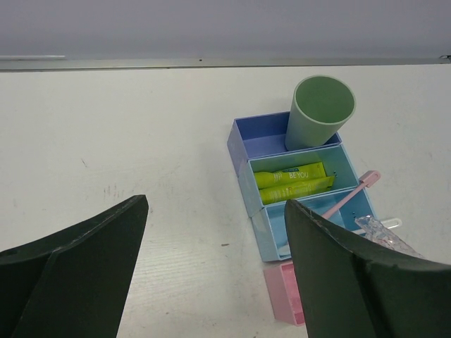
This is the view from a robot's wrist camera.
finger-to-mint-green cup gap - 35.7 cm
left/right shift for the pink bin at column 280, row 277 - 7.8 cm right
remaining gripper advance to the pink bin - 4.1 cm
